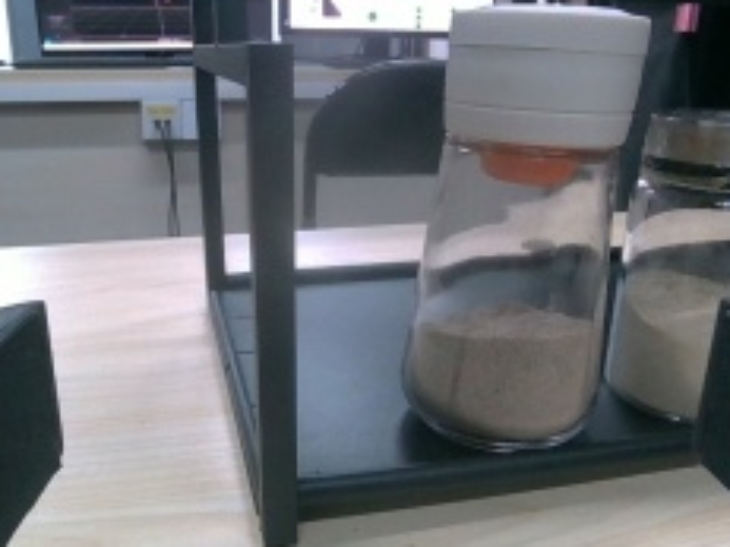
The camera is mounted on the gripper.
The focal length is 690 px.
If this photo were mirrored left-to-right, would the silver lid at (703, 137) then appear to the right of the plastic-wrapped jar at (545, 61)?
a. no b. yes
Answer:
a
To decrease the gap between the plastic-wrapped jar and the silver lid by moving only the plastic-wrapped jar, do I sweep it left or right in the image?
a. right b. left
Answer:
a
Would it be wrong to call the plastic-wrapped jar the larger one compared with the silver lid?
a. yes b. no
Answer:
b
